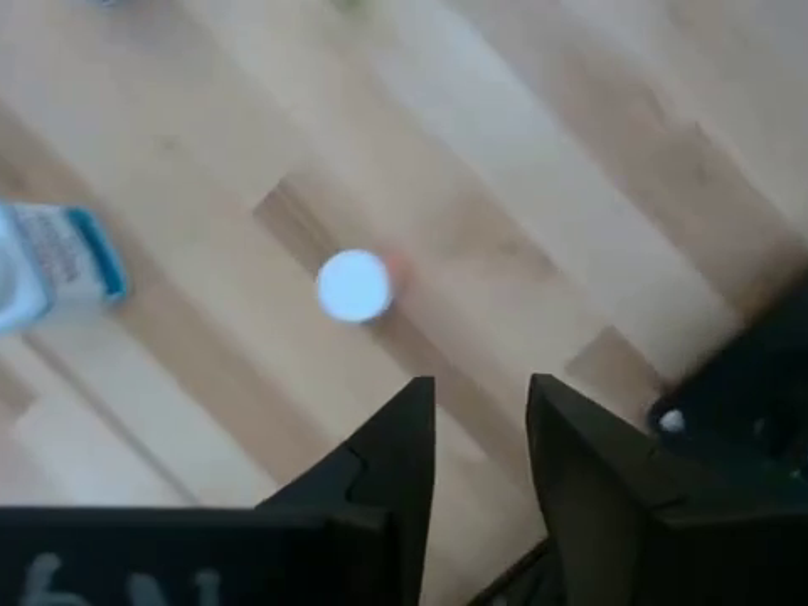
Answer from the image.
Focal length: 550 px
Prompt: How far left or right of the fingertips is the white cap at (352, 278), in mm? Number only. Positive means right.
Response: -42

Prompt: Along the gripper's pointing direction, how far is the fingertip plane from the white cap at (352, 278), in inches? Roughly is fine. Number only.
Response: 4

